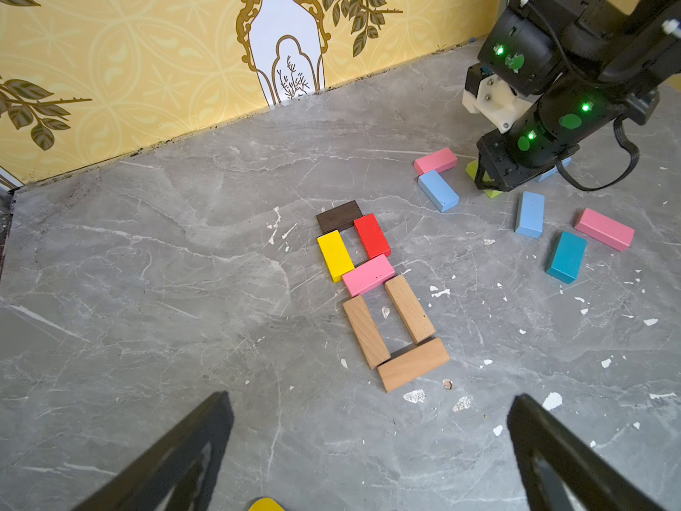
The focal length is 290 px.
(1) Compare the depth of the spot at pixel x=432, y=159 and the spot at pixel x=457, y=325. Which is farther?
Solution: The spot at pixel x=432, y=159
(2) Need to know how much deeper the spot at pixel x=78, y=200 is than the spot at pixel x=568, y=300.
Solution: 16.6 cm
(3) Under 85 cm from the camera, the spot at pixel x=333, y=288?
Solution: Yes
(4) Looking at this photo, is the spot at pixel x=365, y=208 farther from the camera than the spot at pixel x=153, y=139?
Solution: No
(5) What's the distance between the spot at pixel x=78, y=200 and the spot at pixel x=568, y=300?
Solution: 70.7 cm
